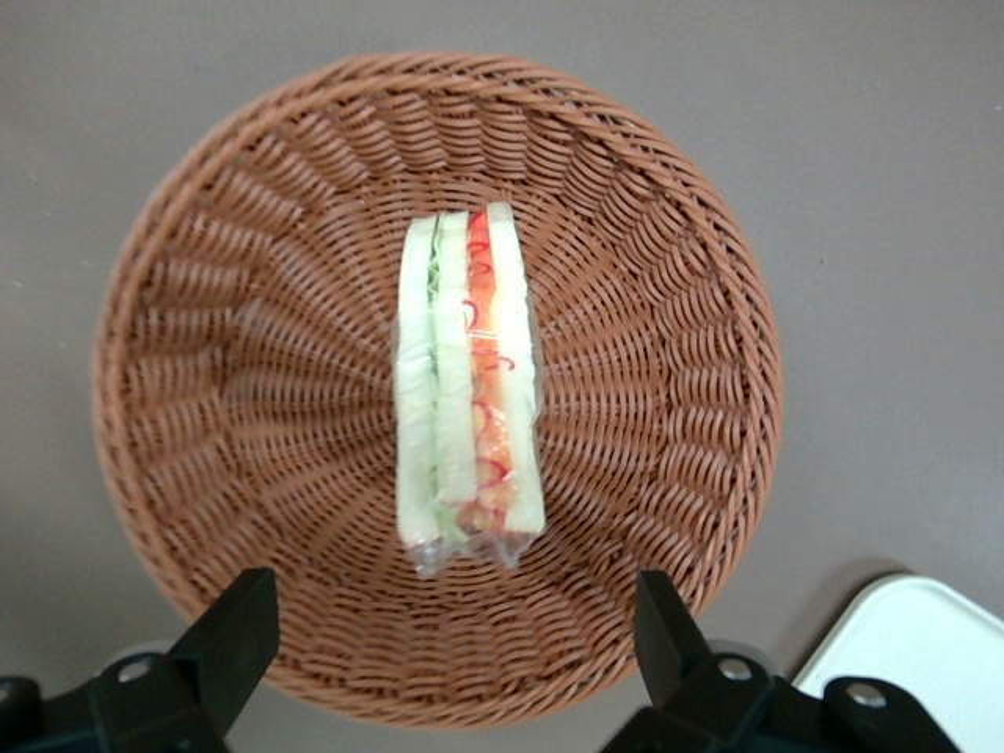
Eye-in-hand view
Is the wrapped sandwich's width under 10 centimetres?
Yes.
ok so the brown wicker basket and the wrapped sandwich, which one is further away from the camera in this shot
The brown wicker basket.
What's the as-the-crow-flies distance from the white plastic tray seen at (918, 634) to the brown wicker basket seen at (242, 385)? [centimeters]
38.2 centimetres.
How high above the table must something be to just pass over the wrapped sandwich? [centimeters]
12.0 centimetres.
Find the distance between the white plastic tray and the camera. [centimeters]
33.1 centimetres.
